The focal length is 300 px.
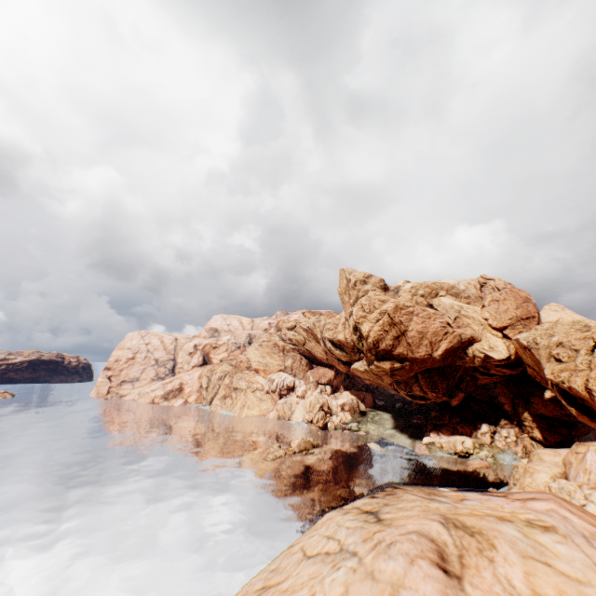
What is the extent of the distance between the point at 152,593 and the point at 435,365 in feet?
192

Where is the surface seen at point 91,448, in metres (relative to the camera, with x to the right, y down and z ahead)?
(-39.54, 28.83, 57.12)

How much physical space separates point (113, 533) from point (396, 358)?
53.3 metres

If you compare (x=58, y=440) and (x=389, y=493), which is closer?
(x=389, y=493)

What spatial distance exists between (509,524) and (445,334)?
60.7m

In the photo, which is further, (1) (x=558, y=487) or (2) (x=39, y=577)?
(1) (x=558, y=487)

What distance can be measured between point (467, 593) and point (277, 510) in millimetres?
40703

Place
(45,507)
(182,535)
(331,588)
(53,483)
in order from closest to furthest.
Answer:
(331,588)
(182,535)
(45,507)
(53,483)

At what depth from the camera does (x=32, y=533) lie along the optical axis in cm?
3064

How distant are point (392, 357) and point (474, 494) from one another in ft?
190

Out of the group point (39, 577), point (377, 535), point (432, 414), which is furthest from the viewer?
point (432, 414)

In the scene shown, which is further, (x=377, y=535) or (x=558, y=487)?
(x=558, y=487)

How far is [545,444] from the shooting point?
6694 cm

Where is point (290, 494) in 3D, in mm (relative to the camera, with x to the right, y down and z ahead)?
(-1138, 28183, 42844)

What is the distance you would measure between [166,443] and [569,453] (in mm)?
67525

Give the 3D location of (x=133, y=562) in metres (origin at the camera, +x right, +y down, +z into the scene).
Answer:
(-15.09, 24.24, 27.36)

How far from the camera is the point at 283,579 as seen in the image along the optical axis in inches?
235

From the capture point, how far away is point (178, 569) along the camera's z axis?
26.8m

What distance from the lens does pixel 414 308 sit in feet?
212

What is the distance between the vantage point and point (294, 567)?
621 centimetres

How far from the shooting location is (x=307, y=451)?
6106 cm

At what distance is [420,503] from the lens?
281 inches

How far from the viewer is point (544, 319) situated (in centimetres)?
7481
